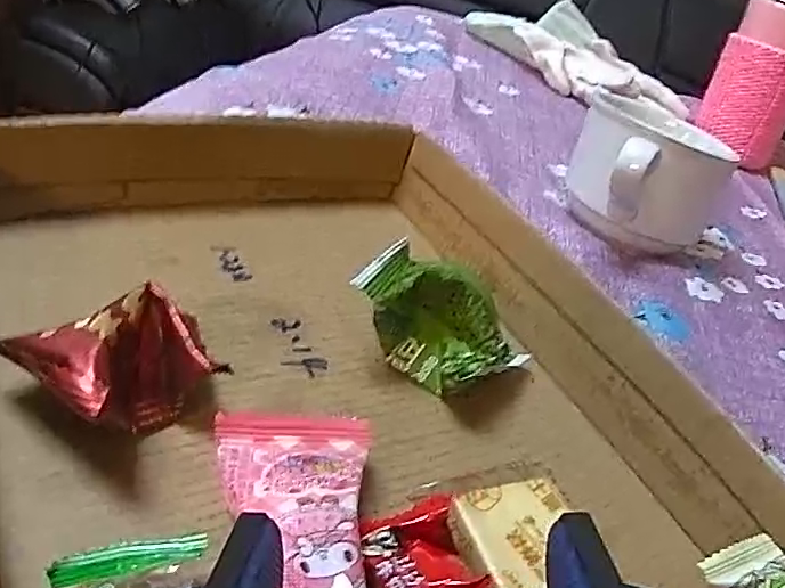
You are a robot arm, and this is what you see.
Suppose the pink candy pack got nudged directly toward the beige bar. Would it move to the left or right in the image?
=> right
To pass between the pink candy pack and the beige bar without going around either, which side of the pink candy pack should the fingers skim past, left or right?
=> right
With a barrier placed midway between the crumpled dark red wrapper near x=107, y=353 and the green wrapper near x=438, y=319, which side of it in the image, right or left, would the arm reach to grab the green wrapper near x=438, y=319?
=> right
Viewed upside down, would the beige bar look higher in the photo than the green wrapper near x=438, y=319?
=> yes
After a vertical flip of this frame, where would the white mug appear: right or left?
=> right
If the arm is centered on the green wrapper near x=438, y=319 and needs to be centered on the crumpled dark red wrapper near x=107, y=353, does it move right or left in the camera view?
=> left
